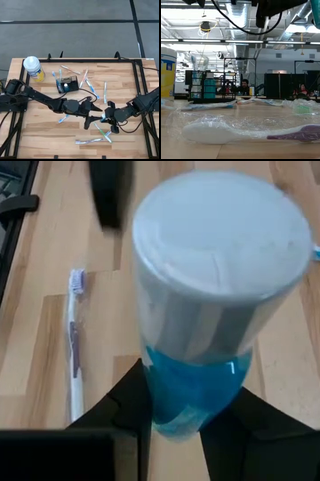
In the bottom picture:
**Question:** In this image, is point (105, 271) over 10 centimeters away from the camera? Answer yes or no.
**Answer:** yes

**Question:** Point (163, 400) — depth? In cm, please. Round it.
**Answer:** 8 centimeters

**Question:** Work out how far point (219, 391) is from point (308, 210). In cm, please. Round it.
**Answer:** 32 centimeters

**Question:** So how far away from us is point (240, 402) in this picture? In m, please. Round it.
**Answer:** 0.07 meters

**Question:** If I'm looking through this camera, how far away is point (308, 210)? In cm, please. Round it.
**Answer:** 31 centimeters

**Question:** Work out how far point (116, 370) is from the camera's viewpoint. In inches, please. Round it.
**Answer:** 11 inches

